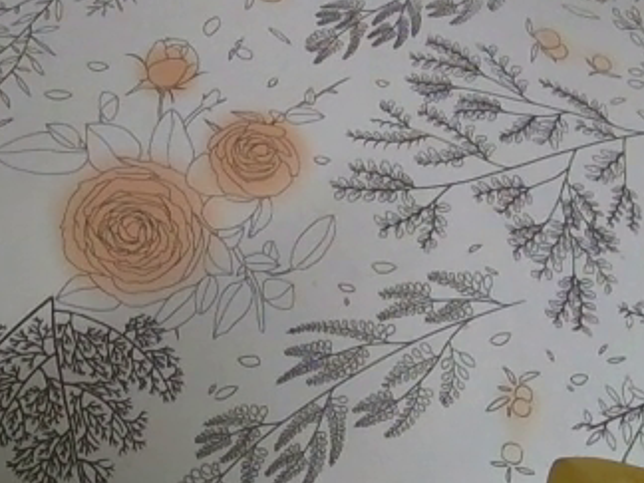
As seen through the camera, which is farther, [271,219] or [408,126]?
[408,126]

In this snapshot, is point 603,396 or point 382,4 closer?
point 603,396

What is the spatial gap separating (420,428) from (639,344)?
0.240 feet

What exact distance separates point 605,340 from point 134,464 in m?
0.135

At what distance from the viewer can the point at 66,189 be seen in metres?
0.203

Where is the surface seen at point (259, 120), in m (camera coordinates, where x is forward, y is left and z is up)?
(0.230, 0.019, 0.036)

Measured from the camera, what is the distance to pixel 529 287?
0.753ft

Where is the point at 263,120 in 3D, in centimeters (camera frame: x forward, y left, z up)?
(23.0, 1.8, 3.6)

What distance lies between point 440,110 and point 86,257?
0.396ft

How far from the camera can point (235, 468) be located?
0.605ft

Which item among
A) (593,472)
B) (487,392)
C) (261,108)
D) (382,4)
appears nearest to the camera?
(593,472)

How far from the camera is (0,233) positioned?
19.3 centimetres

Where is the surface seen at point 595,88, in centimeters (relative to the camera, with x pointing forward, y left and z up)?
(27.2, -9.2, 5.2)

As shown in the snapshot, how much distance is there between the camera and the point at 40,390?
17.9cm

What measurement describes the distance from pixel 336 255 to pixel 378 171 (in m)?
0.032

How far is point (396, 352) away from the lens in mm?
209

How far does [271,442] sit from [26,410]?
5.9 cm

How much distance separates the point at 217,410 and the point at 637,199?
15.1 cm

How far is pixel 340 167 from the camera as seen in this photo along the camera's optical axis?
0.755 feet

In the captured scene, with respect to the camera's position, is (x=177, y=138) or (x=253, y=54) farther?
(x=253, y=54)

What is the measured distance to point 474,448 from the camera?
203mm

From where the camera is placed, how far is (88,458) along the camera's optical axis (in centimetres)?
17.6

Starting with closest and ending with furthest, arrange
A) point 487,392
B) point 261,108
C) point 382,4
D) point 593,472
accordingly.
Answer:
point 593,472 < point 487,392 < point 261,108 < point 382,4
